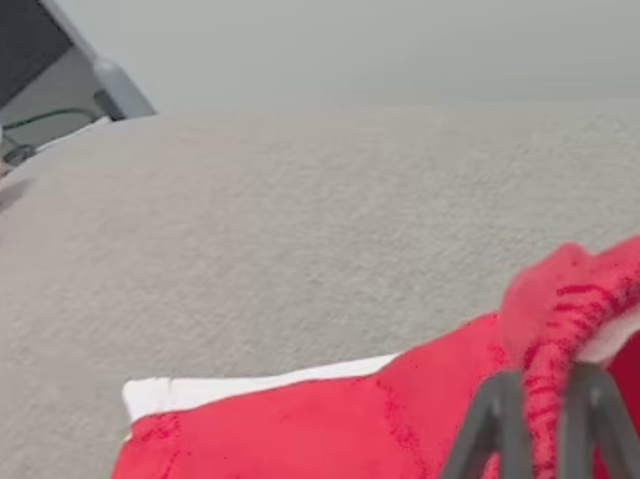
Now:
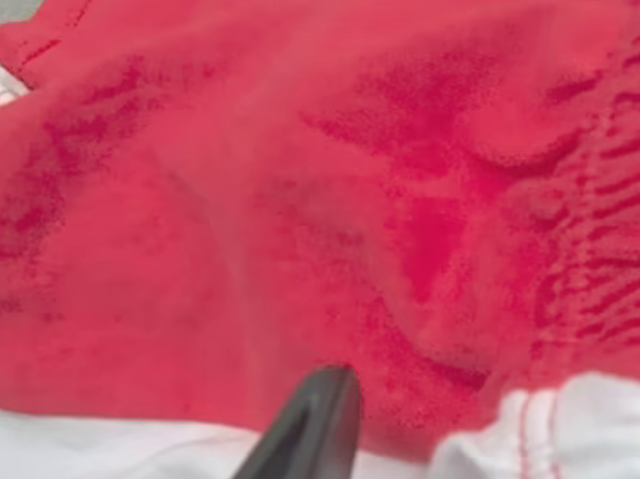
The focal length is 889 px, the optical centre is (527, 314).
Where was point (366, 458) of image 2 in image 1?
out of view
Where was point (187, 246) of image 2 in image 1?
out of view
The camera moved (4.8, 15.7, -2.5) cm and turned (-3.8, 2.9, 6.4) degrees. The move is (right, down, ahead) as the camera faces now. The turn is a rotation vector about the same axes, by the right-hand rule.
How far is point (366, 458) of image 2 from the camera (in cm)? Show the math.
Match in image 1: out of view, so can't triangulate
Depth ≈ 11.3 cm
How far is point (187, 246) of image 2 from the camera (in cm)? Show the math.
Match in image 1: out of view, so can't triangulate
Depth ≈ 14.3 cm
